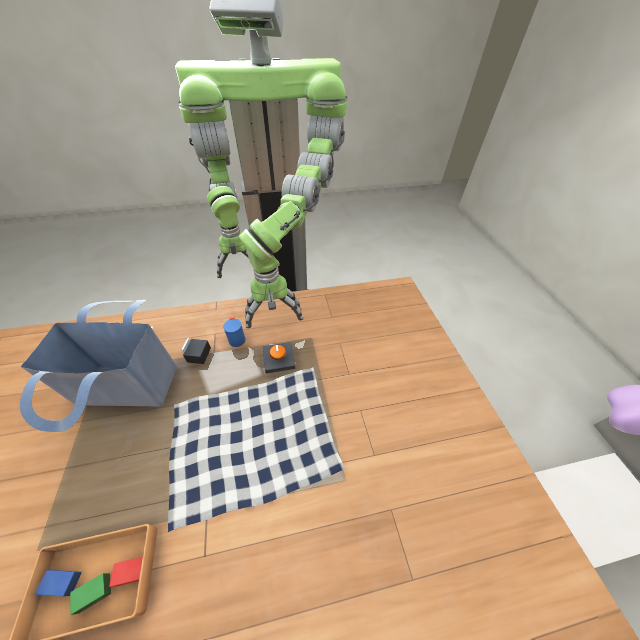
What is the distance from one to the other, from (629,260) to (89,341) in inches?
109.24

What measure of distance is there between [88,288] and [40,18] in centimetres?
192.8

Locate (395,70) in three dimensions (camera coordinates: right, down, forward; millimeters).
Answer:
(707, -2337, 2697)

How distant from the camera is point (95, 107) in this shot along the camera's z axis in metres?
2.470

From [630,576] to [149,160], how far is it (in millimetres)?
4290

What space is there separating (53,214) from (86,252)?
933 mm

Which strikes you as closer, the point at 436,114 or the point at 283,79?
the point at 283,79

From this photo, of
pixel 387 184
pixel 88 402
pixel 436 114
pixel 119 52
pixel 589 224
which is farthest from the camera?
pixel 387 184

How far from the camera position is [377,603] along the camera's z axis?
601 mm

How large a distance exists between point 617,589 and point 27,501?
6.827 feet

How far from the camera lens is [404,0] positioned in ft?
7.760

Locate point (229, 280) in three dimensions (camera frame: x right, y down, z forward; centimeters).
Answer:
(-74.8, -32.7, 238.1)

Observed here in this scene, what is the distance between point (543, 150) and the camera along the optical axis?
2195mm

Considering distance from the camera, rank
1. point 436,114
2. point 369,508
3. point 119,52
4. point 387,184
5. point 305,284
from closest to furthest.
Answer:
point 369,508, point 305,284, point 119,52, point 436,114, point 387,184

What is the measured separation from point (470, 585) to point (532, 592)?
130 mm

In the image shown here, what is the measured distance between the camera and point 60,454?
0.785m

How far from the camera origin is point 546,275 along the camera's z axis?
231.6 centimetres

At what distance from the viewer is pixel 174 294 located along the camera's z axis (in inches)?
89.11

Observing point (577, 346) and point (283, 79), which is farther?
point (577, 346)

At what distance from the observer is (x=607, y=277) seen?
6.221ft

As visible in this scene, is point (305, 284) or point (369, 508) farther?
point (305, 284)

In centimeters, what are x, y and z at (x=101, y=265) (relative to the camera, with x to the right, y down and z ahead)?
(-188.9, -47.1, 248.9)

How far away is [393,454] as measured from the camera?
31.32 inches
